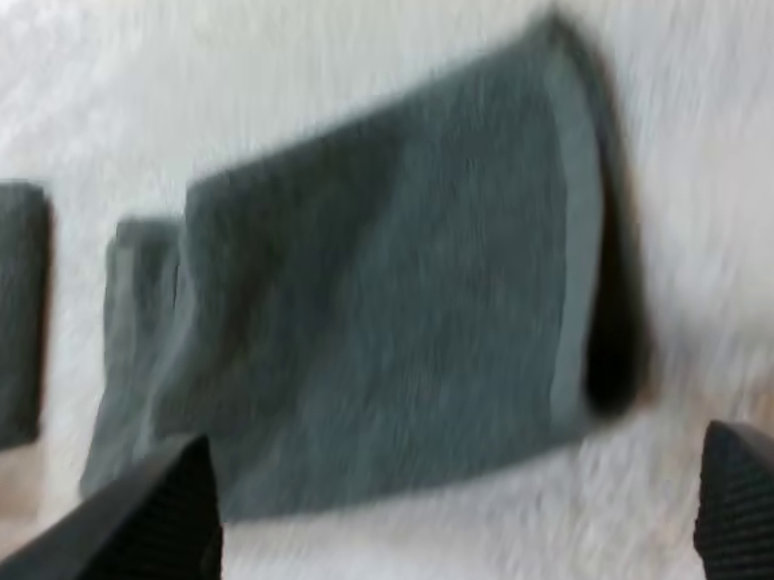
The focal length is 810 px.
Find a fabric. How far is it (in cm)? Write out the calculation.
Location: (364, 308)
Edge pixels: (281, 153), (435, 484)
Size in the image = sqrt((435 - 281)^2 + (484 - 153)^2) = 365 px
Real size: about 14.9 cm
Distance from the camera = focal length * real size / size in the image = 810 * 14.9 / 365 = 33.1 cm
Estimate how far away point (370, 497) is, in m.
0.319
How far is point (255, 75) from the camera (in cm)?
40.1
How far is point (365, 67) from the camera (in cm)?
35.8
